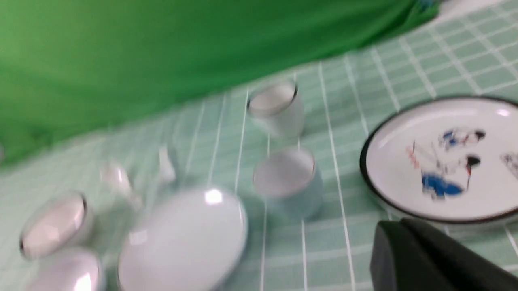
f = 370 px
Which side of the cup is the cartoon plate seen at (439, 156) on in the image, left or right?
right

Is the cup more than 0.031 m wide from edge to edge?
yes

